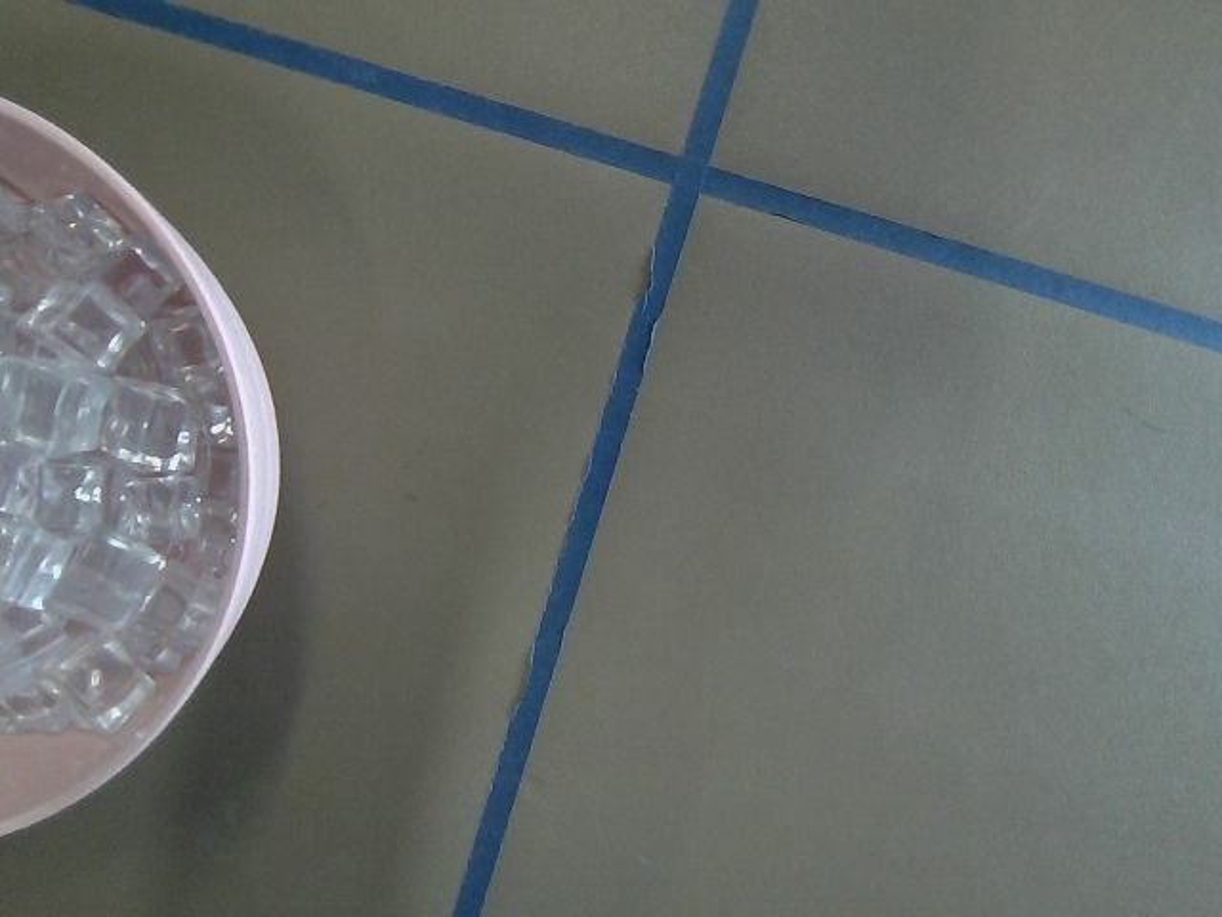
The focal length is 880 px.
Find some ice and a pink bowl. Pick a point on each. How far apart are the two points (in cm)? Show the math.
Ice: pixel (149, 430), depth ≈ 26.4 cm
Pink bowl: pixel (48, 772), depth ≈ 24.1 cm
Difference across the image ≈ 9.6 cm
Depth difference = 26.4 - 24.1 = 2.3 cm
Total distance = √(difference across the image² + depth difference²) = √(9.6² + 2.3²) = 9.9 cm
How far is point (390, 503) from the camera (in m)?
0.318
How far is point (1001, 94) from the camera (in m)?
0.311
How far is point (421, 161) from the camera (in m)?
0.312
